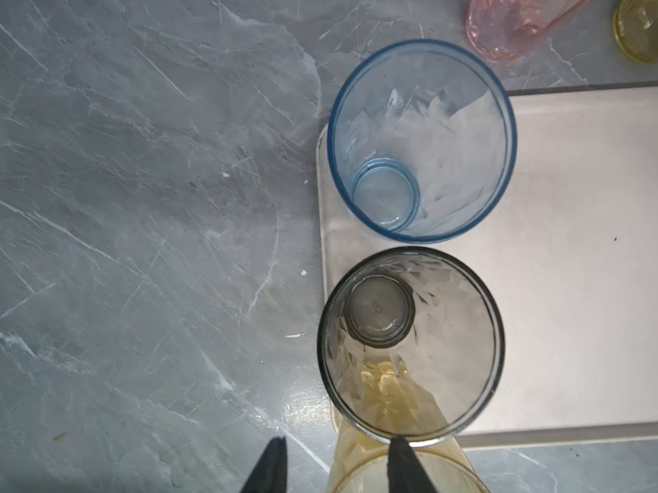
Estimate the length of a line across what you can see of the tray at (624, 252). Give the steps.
True span ≈ 27.9 cm
Edge pixels: (603, 90), (624, 439)
Span in pixels = √((624 − 603)² + (439 − 90)²) = 350 px
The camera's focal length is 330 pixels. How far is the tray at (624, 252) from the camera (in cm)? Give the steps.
Depth = focal length × true span ÷ span in pixels = 330 × 27.9 ÷ 350 = 26.3 cm
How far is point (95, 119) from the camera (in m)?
0.291
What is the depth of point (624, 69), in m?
0.285
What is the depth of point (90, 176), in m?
0.292
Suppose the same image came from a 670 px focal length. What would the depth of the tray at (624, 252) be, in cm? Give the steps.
Depth = focal length × true span ÷ span in pixels = 670 × 27.9 ÷ 350 = 53.4 cm
